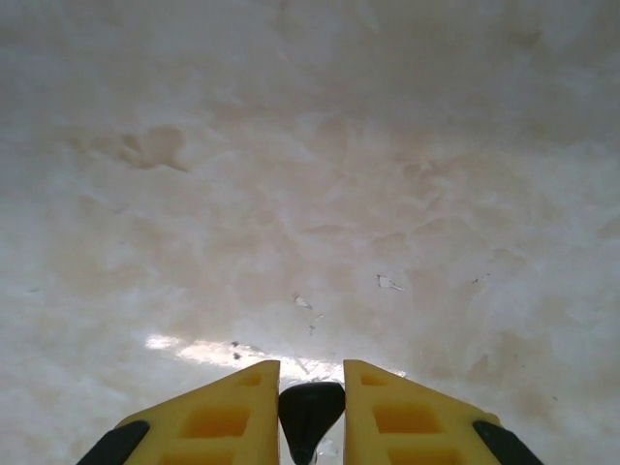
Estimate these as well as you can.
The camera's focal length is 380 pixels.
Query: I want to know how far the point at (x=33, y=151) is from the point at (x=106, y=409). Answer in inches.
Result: 6.9 inches
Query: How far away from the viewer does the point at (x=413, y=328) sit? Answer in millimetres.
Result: 229 millimetres
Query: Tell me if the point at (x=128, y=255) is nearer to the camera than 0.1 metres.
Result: no
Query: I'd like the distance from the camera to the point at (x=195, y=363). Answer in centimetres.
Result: 24.6 centimetres
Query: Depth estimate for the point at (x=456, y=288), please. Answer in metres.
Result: 0.223 metres
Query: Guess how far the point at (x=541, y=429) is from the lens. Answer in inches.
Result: 9.0 inches
